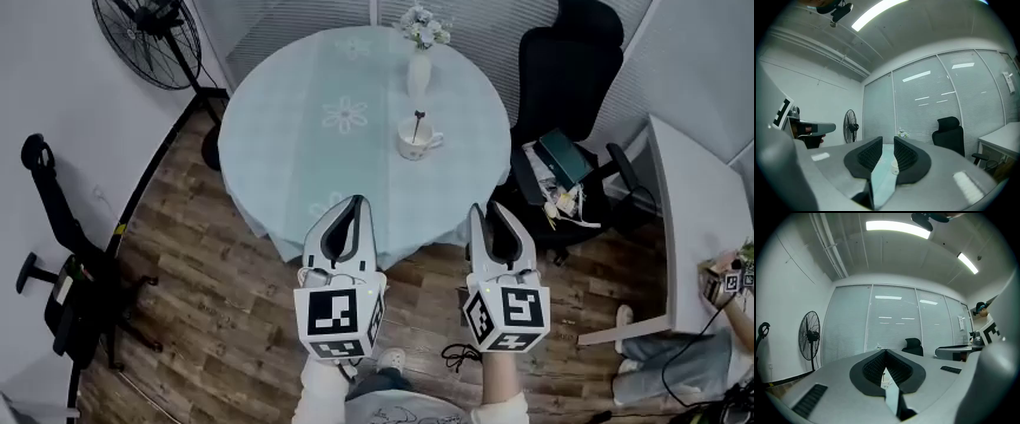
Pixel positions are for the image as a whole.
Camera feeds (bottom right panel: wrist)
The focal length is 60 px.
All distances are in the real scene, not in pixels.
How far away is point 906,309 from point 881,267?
1.605m

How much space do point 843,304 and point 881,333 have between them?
110.1 cm

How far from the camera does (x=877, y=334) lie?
111.3 cm

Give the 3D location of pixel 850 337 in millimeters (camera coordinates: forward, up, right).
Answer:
(1060, -364, -705)

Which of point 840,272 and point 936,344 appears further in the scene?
point 840,272

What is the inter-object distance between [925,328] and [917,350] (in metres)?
0.510

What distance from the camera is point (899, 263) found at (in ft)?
5.743

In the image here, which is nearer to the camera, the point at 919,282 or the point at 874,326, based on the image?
the point at 874,326

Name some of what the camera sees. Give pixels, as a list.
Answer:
- cup [885,382]

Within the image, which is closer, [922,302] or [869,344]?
[869,344]

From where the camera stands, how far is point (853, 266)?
1626 mm

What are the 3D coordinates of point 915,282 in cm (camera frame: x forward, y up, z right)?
(155.1, 105.8, 80.0)

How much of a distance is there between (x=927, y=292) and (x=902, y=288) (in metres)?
0.747

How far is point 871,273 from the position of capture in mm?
1538

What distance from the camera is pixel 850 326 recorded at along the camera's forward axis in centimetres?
112.2

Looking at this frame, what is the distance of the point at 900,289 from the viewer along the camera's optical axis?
1438 mm

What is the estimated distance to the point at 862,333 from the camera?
3.615 feet

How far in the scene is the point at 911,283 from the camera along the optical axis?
1516 millimetres
